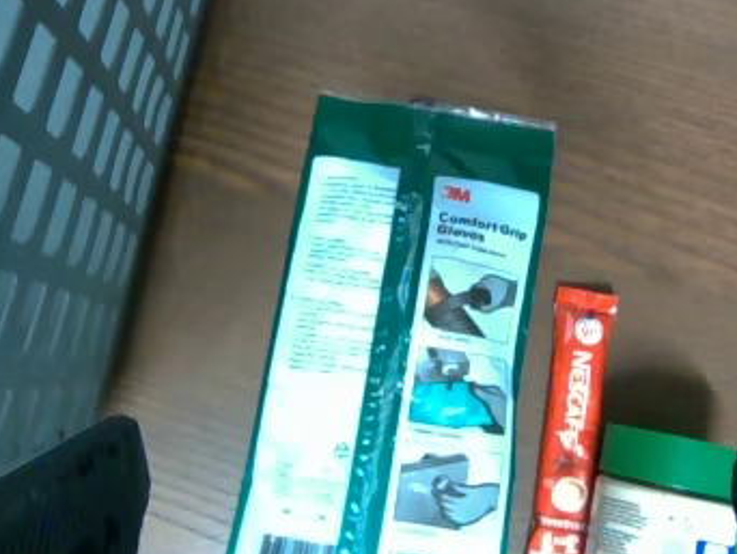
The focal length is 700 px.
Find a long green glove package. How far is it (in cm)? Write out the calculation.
Pixel: (376, 496)
Endpoints: (272, 344), (518, 373)
Size in pixels = √((518 - 272)² + (373 - 344)²) = 248 px
Real size ≈ 12.9 cm
Depth = focal length × real size / size in pixels = 700 × 12.9 / 248 = 36.4 cm
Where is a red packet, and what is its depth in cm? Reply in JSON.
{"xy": [587, 309], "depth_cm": 38.2}
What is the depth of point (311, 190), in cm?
38.8
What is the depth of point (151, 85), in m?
0.318
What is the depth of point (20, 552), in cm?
7.1
